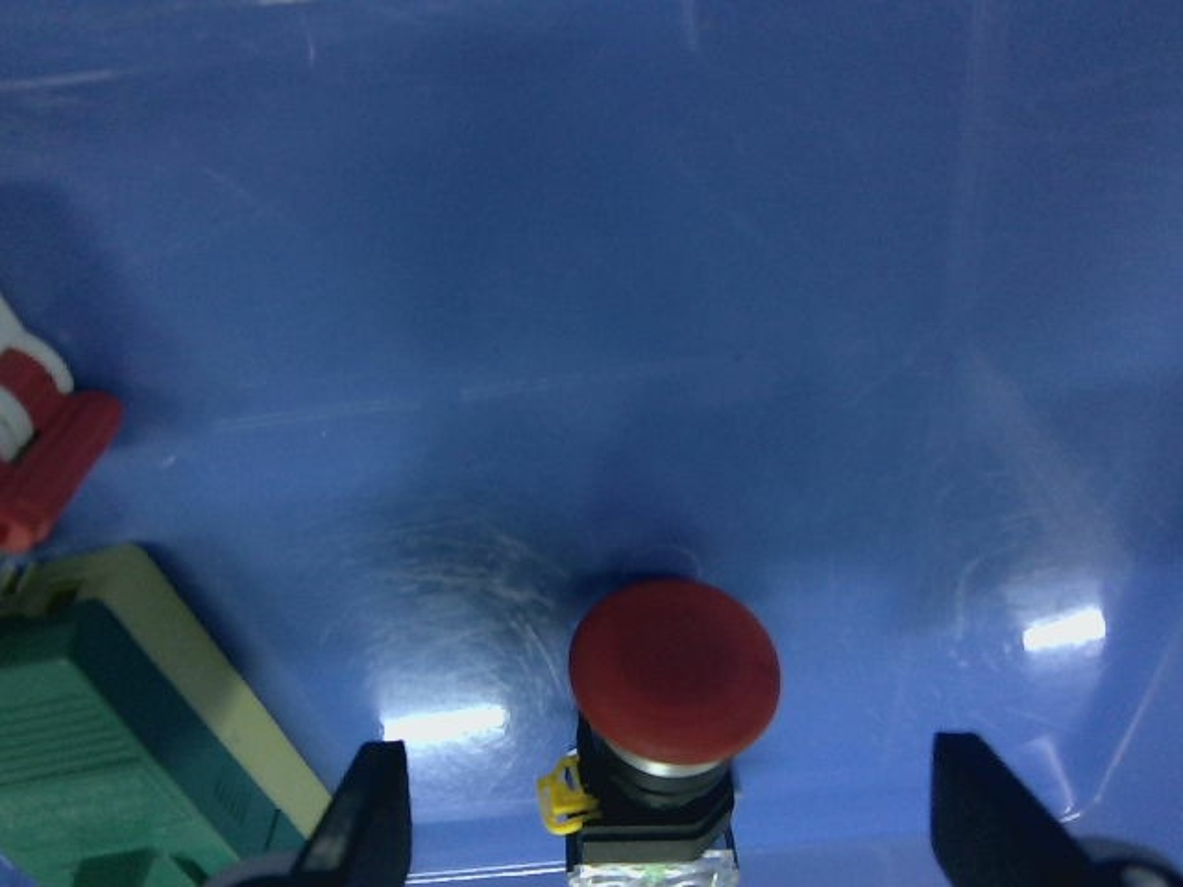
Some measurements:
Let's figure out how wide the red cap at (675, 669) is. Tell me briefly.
Around 1.4 inches, I'd say.
